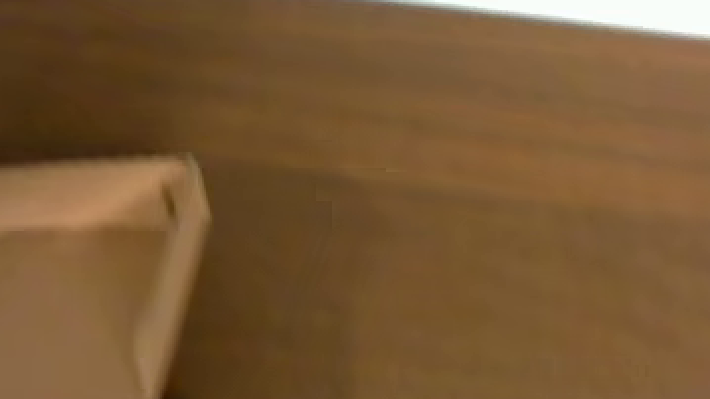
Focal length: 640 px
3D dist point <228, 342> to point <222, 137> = 0.14 meters.
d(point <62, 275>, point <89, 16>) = 0.23 meters.
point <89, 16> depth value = 0.50 meters.
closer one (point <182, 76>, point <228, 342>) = Point <228, 342>.
